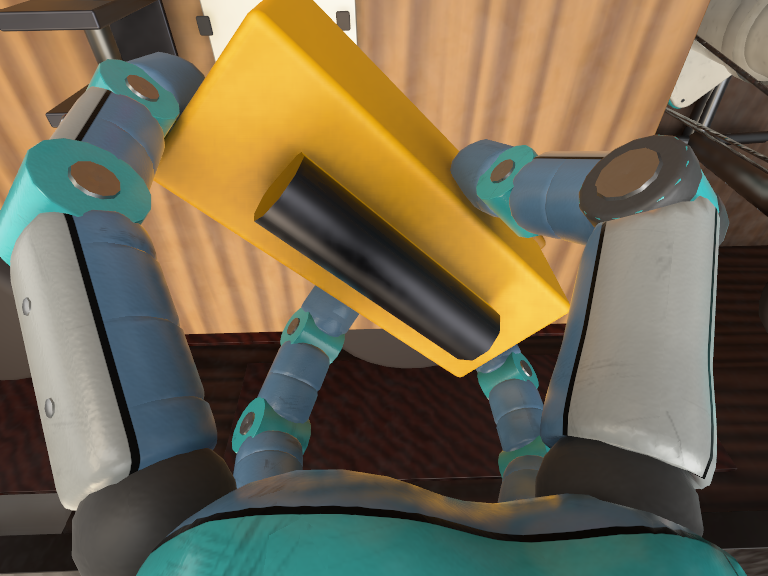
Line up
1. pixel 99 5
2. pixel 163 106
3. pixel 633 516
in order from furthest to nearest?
1. pixel 99 5
2. pixel 163 106
3. pixel 633 516

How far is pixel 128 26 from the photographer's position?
0.402 metres

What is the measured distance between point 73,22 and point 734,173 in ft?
4.619

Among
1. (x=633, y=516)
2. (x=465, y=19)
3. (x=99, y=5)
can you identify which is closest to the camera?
(x=633, y=516)

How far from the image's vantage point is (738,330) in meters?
1.332

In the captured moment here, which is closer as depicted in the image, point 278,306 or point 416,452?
point 278,306

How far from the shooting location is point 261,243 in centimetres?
9.8

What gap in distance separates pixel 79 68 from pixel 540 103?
469 mm

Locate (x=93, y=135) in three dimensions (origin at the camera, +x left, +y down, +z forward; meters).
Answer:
(0.042, -0.022, 0.062)

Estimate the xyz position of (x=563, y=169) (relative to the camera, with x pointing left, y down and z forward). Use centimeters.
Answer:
(-3.0, -2.0, 7.3)

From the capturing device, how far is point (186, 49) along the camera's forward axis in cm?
42.0

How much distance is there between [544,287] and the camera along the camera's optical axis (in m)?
0.110

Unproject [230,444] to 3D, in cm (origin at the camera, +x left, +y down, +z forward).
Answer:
(37.6, 38.3, 106.5)

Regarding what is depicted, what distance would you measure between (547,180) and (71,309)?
0.071 metres

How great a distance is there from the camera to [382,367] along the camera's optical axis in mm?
1231

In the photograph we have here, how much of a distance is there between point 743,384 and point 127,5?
60.33 inches

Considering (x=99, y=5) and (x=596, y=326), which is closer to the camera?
(x=596, y=326)

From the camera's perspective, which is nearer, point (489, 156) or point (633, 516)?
point (633, 516)

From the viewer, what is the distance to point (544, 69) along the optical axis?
1.446 ft

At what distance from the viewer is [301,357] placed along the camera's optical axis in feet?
0.386

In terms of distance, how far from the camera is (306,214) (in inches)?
3.08

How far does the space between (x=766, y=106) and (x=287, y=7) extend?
1744 millimetres

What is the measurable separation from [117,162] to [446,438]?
43.14 inches
